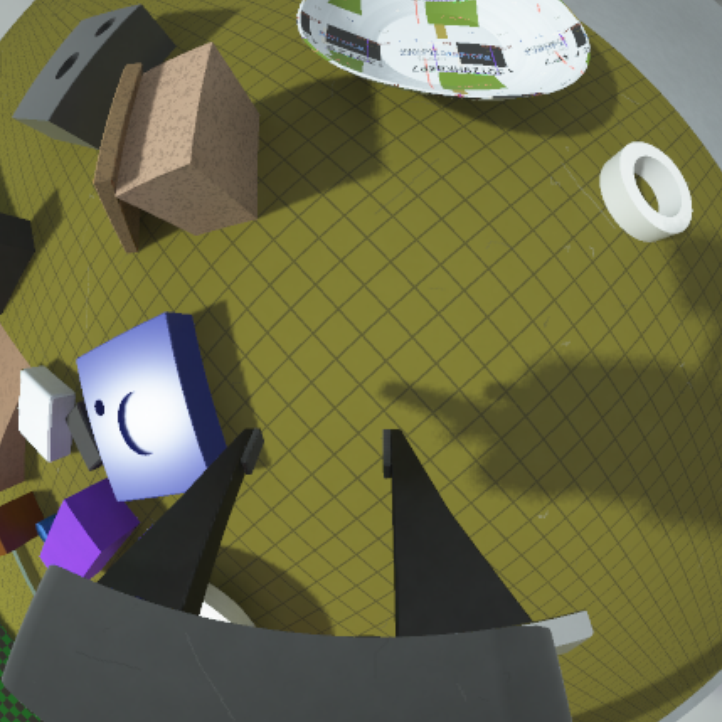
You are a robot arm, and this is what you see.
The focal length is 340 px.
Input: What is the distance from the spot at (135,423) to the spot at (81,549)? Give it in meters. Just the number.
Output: 0.087
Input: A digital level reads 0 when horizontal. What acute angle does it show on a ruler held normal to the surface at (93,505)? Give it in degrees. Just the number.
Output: 0
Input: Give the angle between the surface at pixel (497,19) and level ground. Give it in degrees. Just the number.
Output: 37
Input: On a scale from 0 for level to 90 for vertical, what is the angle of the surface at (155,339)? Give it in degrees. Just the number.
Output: 0
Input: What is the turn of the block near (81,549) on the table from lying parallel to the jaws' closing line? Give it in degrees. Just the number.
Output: 40
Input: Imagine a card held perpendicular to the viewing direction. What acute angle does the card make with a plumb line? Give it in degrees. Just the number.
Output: 83
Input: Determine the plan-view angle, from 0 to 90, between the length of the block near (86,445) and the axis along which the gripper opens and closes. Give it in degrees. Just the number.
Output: 60
